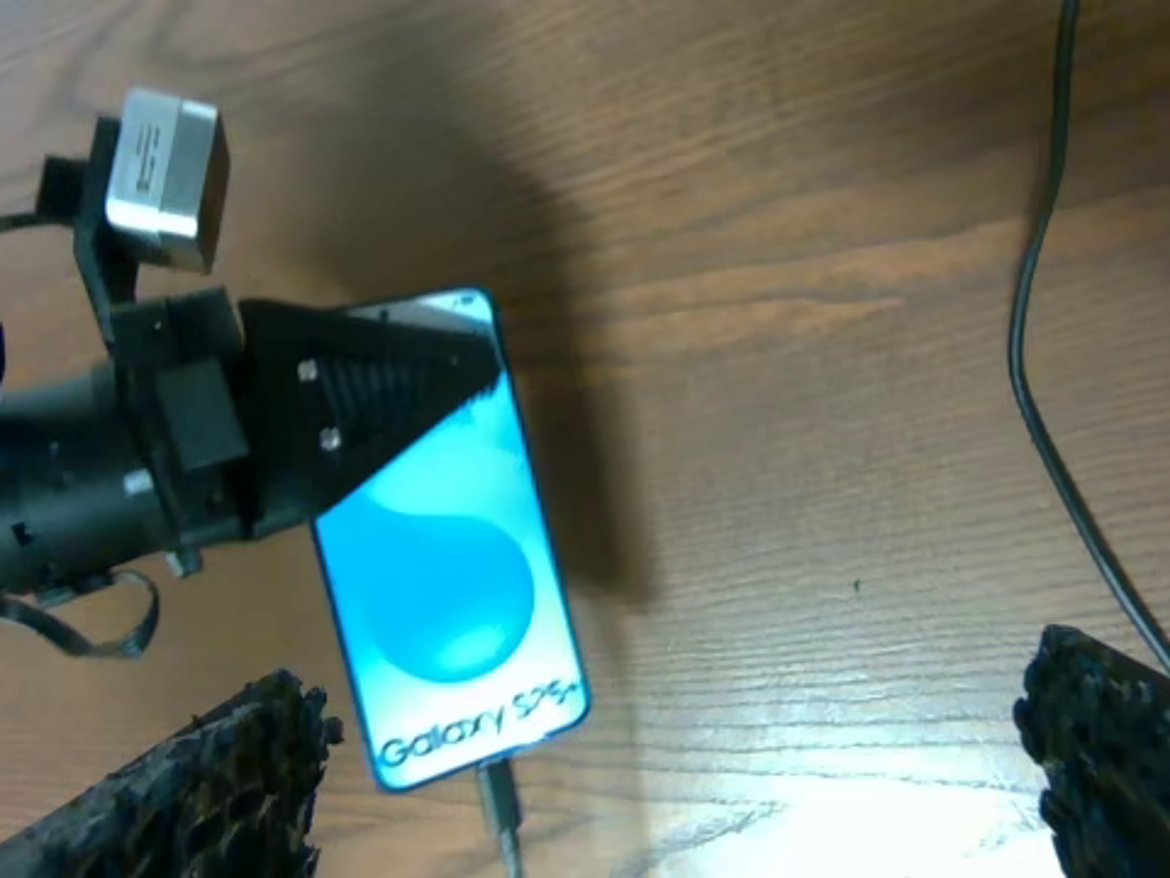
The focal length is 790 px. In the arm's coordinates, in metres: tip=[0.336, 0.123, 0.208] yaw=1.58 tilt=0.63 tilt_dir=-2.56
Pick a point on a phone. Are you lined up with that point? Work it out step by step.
Phone: pixel (435, 540)
Where the gripper would land if lowered vertically: (857, 578)
Offset right in the image ≈ -0.126 m
Offset up in the image ≈ 0.015 m
Image right, in the arm's axes = (cos(yaw), sin(yaw)) = (cos(1.58), sin(1.58)) = (-0.009, 1.000)
Image up, in the arm's axes = (-sin(yaw), cos(yaw)) = (-1.000, -0.009)
Move = offset right · image right + offset up · image up = -0.126 · (-0.009, 1.000) + 0.015 · (-1.000, -0.009) = (-0.014, -0.126) m
Target = tip + move = (0.336, 0.123) + (-0.014, -0.126) = (0.322, -0.003) m
Distance to move = √((-0.014)² + (-0.126)²) = 0.127 m
Lined up (within 0.02 m)? 0.127 ≥ 0.02, so no
